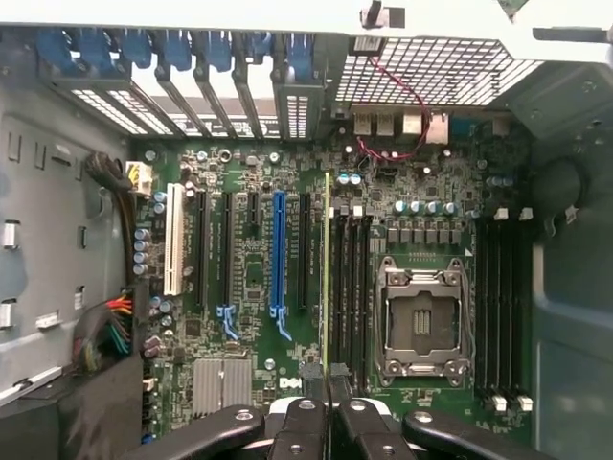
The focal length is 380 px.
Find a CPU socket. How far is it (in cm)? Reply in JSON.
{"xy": [422, 320], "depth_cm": 30.3}
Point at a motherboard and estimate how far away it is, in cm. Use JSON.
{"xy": [288, 258], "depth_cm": 30.5}
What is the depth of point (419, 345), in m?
0.301
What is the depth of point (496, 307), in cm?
30.5
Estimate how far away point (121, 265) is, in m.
0.295
